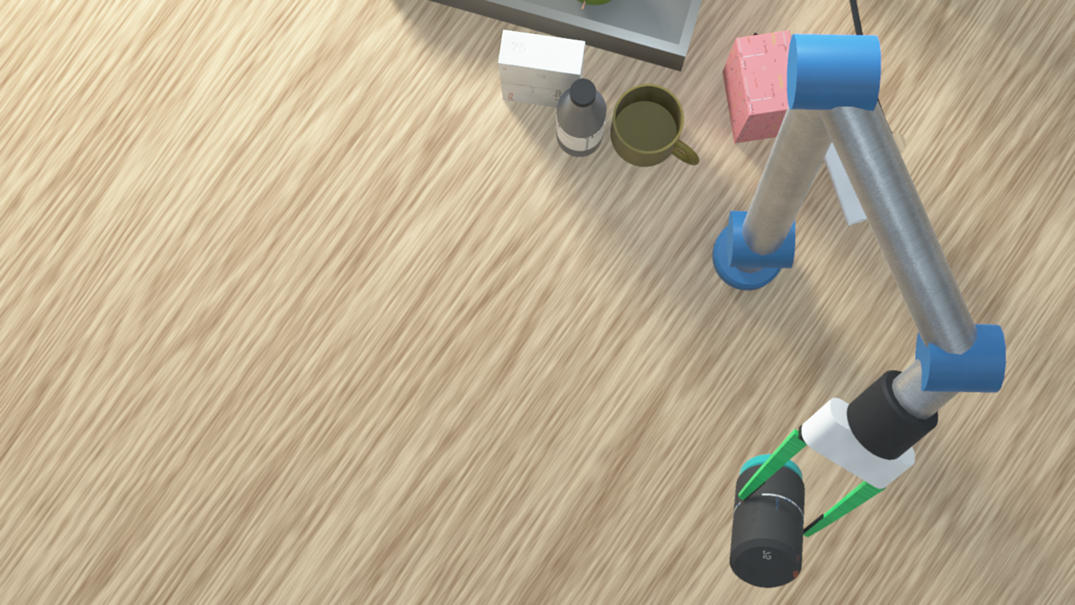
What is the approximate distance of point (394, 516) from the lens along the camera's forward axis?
2.08 metres

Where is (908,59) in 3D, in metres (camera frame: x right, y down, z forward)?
(0.477, -0.312, 2.145)

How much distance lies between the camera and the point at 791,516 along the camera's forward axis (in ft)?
5.84

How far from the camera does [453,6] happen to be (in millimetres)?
2153

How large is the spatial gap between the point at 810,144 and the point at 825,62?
0.491 ft

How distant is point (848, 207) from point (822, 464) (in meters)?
0.32

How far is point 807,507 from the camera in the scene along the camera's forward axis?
208.2cm

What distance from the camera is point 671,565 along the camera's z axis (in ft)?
6.81

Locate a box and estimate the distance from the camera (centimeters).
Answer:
(757,85), 197.9 centimeters

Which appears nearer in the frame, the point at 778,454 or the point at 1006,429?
the point at 778,454

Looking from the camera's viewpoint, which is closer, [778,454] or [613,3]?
[778,454]

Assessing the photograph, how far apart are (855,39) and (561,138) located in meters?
0.66

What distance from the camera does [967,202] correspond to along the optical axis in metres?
2.12

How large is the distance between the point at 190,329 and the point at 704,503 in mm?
684

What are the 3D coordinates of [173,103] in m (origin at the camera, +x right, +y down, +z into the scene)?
(-0.468, -0.256, 2.146)

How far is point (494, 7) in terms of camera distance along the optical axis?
2102mm

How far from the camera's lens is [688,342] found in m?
2.11
